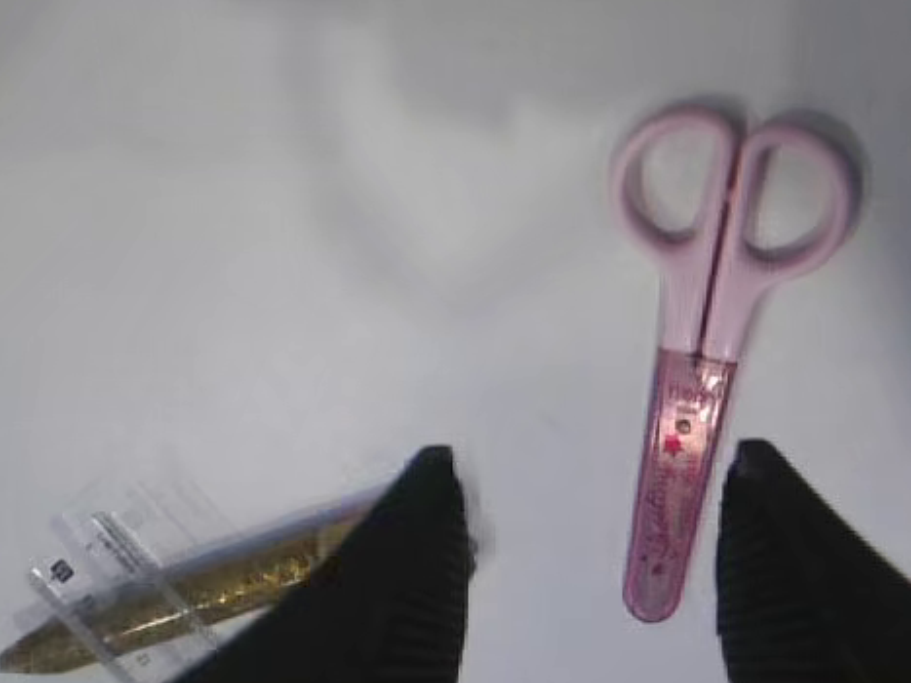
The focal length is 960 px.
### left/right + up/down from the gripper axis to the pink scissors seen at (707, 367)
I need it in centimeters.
Right 3.0 cm, down 3.9 cm

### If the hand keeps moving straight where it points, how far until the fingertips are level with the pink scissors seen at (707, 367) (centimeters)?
Approx. 9.1 cm

